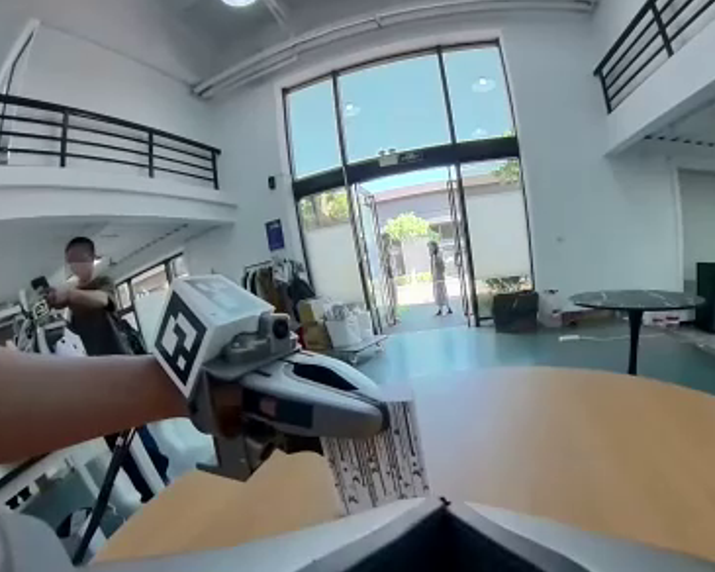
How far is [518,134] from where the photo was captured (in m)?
3.434

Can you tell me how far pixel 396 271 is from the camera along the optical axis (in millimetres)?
4559

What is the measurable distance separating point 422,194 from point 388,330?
2101mm

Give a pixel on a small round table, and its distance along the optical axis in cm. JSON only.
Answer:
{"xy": [635, 302], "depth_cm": 105.3}

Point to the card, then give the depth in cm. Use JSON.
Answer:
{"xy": [379, 455], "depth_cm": 19.2}

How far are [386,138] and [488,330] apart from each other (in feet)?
10.111

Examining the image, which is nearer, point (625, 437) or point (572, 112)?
point (625, 437)

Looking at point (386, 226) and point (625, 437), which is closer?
point (625, 437)

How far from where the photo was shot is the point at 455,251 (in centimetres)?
410.4

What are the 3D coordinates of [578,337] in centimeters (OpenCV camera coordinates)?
(241.9, 48.1, 261.6)

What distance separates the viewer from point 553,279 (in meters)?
3.357

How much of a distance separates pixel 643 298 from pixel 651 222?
3073mm

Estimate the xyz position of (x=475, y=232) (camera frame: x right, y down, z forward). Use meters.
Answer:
(1.580, -0.803, 3.936)

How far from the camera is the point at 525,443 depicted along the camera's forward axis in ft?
1.007

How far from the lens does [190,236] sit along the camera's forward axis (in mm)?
5299

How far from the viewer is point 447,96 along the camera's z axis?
12.761ft

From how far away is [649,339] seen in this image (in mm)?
2192

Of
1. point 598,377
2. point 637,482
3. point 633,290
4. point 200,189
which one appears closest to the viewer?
point 637,482

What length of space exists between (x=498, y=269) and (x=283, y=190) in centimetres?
333.4
